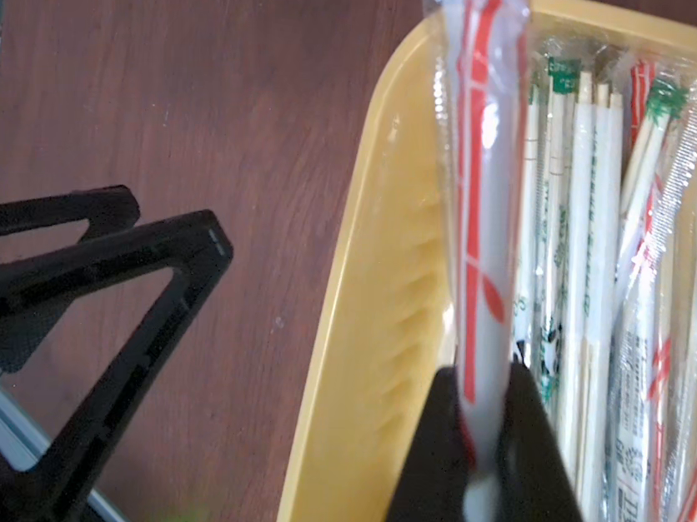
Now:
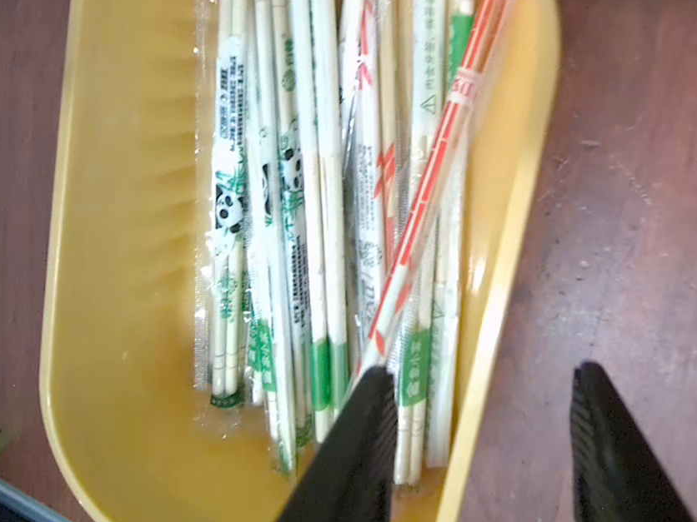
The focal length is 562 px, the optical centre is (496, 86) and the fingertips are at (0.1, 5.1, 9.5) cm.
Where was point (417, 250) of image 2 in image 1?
out of view
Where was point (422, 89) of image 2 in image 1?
out of view
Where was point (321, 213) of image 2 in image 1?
[580, 405]
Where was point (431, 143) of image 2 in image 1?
out of view
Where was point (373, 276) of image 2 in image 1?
[637, 491]
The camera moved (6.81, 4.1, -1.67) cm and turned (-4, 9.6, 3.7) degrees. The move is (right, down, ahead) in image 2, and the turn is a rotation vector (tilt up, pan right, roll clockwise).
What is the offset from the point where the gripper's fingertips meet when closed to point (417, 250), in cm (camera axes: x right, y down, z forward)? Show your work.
In image 1: out of view, so can't triangulate
Depth ≈ 21.2 cm
Right of the camera ≈ -3.0 cm
Down from the camera ≈ 5.8 cm
Offset = (right, down, depth) - fingertips = (-3.0, 5.8, 21.2) - (0.1, 5.1, 9.5) = (-3.1, 0.7, 11.7) cm
Between the fingers? no
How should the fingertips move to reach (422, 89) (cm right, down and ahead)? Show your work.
In image 1: out of view, so can't triangulate
Depth ≈ 20.7 cm
Right of the camera = (x - centre x) * depth / focal length = (422 - 496) * 20.7 / 562 = -2.7 cm
Down from the camera = (y - centre y) * depth / focal length = (89 - 86) * 20.7 / 562 = 0.1 cm
Offset = (right, down, depth) - fingertips = (-2.7, 0.1, 20.7) - (0.1, 5.1, 9.5) = (-2.8, -5.0, 11.2) cm
Between the fingers? no
